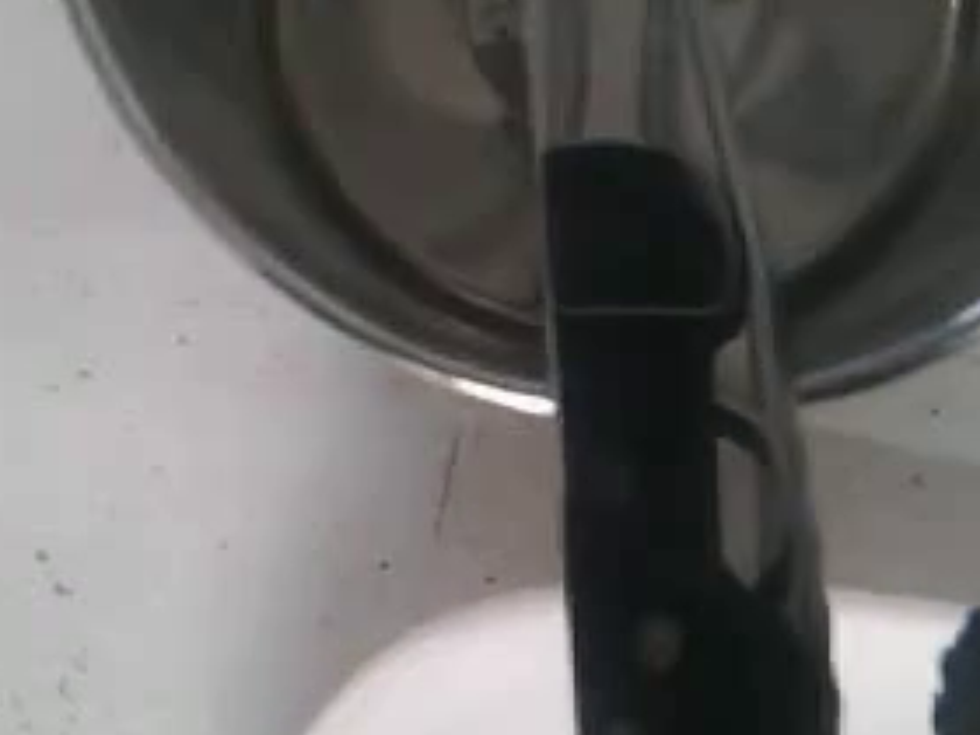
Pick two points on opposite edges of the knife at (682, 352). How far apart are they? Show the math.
True size ~ 1.4 cm
Endpoints: (549, 363), (776, 345)
Size in pixels = sqrt((776 - 549)**2 + (363 - 345)**2) = 228 px
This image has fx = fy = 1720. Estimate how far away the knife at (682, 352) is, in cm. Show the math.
Distance from the camera = focal length * true size / size in pixels = 1720 * 1.4 / 228 = 10.6 cm
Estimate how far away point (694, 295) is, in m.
0.102
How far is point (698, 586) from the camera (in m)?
0.102
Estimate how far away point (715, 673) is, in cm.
10.1
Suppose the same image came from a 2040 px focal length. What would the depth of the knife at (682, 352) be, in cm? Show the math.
Distance from the camera = focal length * true size / size in pixels = 2040 * 1.4 / 228 = 12.5 cm
